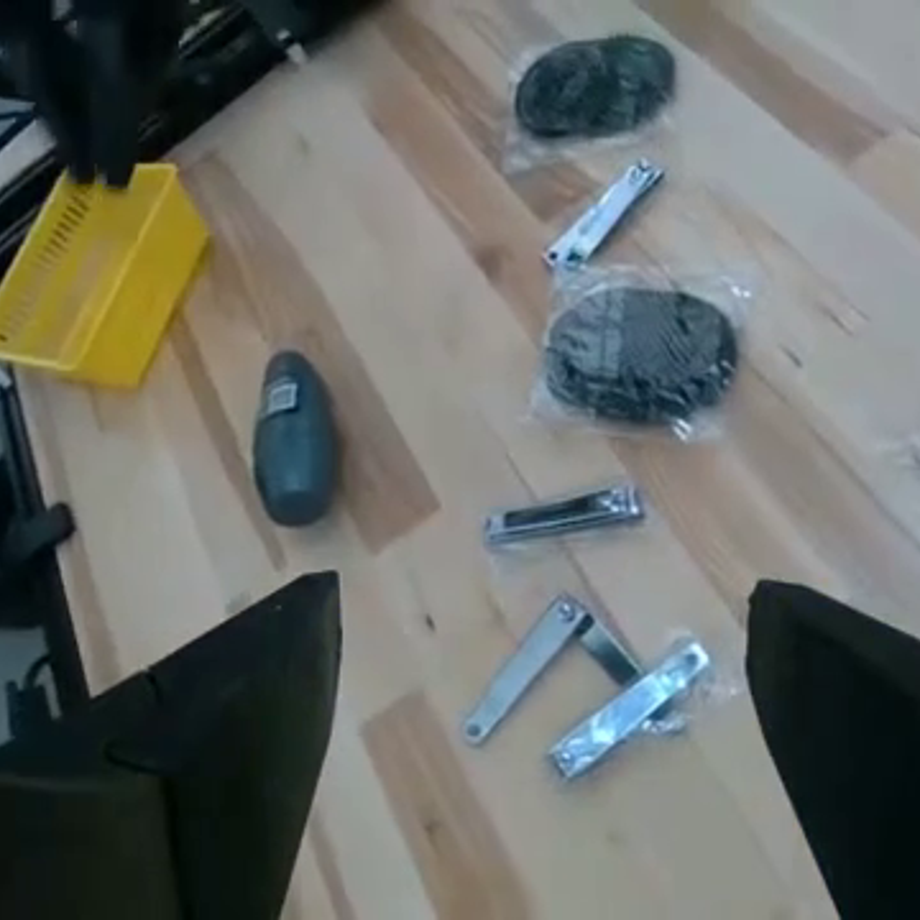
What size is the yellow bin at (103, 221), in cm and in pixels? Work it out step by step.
Real size ≈ 15.9 cm
Edge pixels: (51, 369), (153, 165)
Size in pixels = sqrt((153 - 51)^2 + (369 - 165)^2) = 228 px
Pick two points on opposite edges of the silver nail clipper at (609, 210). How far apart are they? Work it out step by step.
Real size ≈ 7.8 cm
Edge pixels: (554, 267), (653, 167)
Size in pixels = sqrt((653 - 554)^2 + (267 - 167)^2) = 141 px
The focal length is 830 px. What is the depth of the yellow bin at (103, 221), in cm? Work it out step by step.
Distance from the camera = focal length * real size / size in pixels = 830 * 15.9 / 228 = 57.9 cm
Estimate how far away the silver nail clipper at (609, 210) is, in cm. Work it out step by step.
Distance from the camera = focal length * real size / size in pixels = 830 * 7.8 / 141 = 45.9 cm
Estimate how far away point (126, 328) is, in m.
0.53
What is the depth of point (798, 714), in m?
0.09
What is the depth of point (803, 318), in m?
0.39
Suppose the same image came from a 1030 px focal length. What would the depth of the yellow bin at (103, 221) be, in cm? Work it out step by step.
Distance from the camera = focal length * real size / size in pixels = 1030 * 15.9 / 228 = 71.8 cm
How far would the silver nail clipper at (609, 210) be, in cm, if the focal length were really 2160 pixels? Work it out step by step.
Distance from the camera = focal length * real size / size in pixels = 2160 * 7.8 / 141 = 119.5 cm
